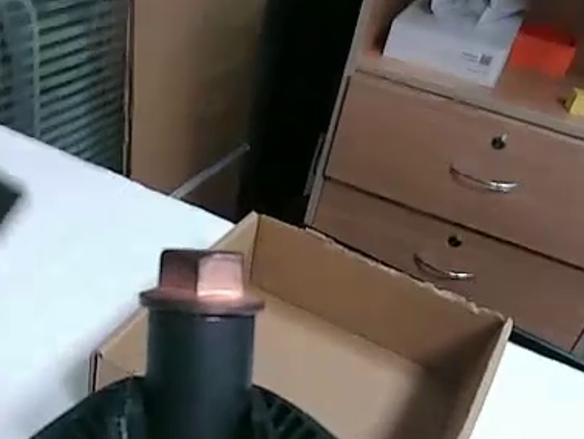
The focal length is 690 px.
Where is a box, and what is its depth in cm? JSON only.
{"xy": [470, 51], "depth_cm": 113.7}
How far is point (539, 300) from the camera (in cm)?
122.7
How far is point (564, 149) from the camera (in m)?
1.072
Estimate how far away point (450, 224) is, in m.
1.233
